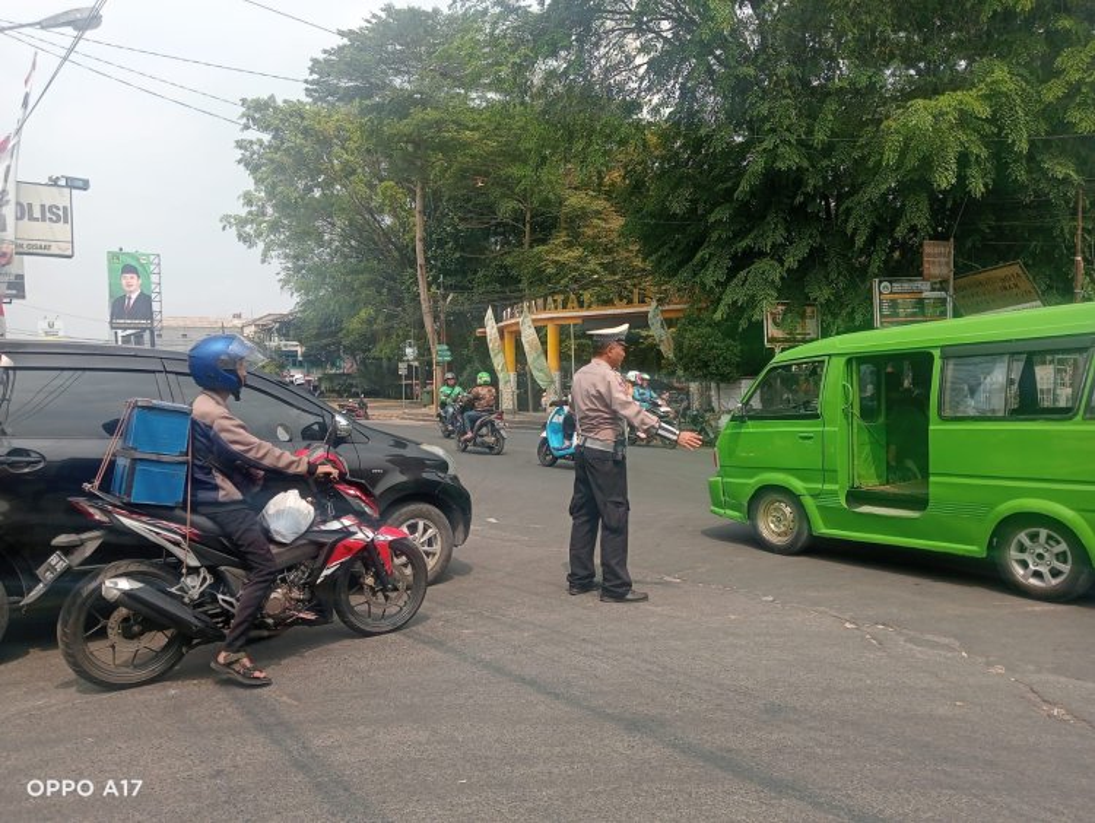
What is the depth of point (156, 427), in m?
4.656
